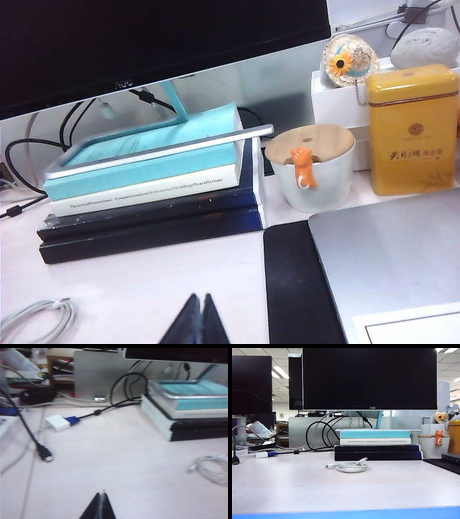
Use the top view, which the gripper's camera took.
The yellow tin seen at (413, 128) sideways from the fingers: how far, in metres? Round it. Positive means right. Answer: 0.19
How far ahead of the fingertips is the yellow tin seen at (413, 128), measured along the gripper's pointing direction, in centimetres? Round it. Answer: 26
